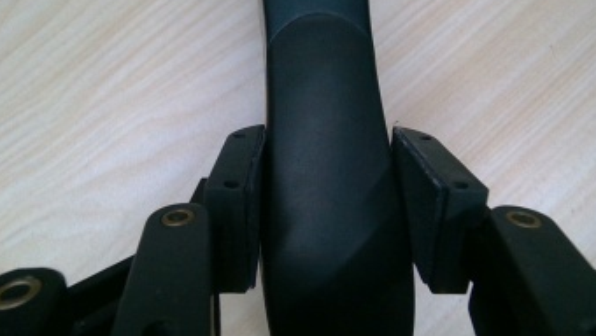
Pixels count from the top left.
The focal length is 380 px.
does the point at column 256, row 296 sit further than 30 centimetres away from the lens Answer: No
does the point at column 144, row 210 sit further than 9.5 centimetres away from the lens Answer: Yes
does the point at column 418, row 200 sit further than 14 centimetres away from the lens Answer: No
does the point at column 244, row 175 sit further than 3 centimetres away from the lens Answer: Yes
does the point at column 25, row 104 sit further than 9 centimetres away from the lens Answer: Yes
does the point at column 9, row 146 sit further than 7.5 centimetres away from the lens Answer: Yes
